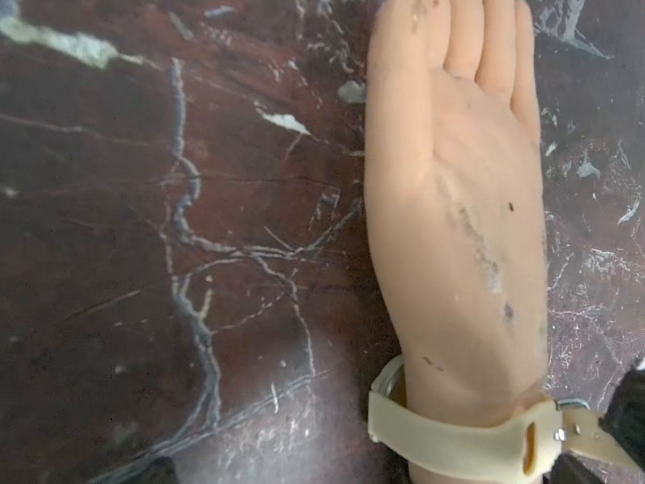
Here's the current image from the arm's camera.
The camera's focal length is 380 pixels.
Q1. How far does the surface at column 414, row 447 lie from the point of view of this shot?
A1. 12 centimeters

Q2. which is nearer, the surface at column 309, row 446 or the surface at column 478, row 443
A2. the surface at column 478, row 443

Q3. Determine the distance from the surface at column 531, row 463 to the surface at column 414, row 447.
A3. 3 centimeters

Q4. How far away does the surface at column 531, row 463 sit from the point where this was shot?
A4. 10 centimeters

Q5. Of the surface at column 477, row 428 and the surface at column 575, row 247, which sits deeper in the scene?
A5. the surface at column 575, row 247

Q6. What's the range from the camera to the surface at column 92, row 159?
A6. 10 centimeters

